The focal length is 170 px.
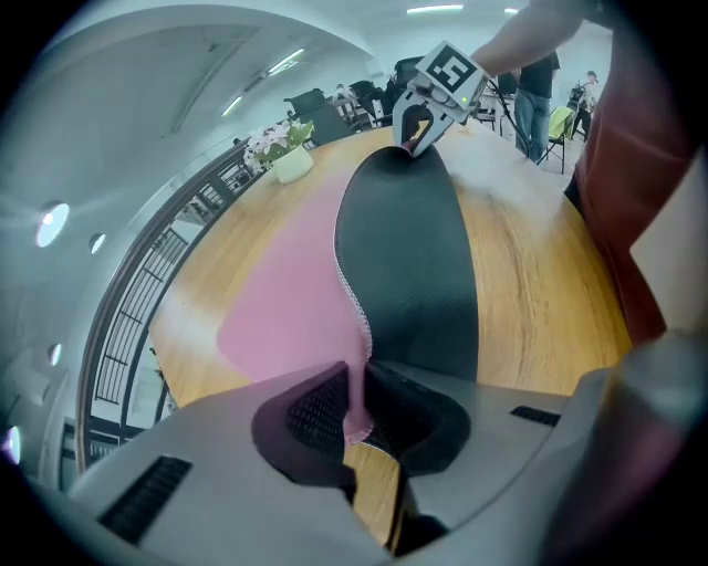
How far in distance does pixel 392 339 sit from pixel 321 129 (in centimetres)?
139.1

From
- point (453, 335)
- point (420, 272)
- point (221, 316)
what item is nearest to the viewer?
point (453, 335)

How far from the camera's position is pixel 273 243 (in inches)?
10.20

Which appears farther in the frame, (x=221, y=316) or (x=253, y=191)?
(x=253, y=191)

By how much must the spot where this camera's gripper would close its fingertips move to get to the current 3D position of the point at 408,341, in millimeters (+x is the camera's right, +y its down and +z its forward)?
(32, -6, 7)

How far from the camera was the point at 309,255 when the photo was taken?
0.674 ft

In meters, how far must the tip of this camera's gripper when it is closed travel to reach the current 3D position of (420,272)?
0.079

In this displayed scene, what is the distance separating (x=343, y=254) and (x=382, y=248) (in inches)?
1.54

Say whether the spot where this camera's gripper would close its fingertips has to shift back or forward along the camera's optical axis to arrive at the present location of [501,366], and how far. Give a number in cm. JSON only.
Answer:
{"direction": "back", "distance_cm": 2.6}

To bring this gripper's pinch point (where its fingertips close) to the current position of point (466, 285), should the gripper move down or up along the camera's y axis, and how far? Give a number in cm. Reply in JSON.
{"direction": "up", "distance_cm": 4.6}

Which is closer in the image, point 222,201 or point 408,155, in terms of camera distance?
point 408,155

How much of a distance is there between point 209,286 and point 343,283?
308 millimetres

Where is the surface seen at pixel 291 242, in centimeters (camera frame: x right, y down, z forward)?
(-9.7, -5.3, 23.9)

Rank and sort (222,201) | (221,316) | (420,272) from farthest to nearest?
(222,201)
(221,316)
(420,272)

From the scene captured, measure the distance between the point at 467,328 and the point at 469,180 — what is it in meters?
0.217

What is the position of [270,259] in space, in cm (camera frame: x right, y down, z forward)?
(-12.9, -2.8, 23.6)

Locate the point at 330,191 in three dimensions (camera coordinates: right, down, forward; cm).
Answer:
(-4.9, -16.5, 29.8)

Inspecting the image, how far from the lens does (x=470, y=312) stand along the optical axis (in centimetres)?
11.7

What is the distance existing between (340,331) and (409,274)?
0.076 meters

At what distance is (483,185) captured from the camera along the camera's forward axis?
183 mm

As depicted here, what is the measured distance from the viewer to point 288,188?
1.368ft

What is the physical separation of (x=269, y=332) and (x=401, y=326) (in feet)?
0.437

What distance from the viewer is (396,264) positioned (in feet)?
0.470

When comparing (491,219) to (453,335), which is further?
(491,219)

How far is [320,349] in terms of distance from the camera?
136 millimetres

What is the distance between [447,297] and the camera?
123mm

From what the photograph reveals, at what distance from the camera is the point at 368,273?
0.477 feet
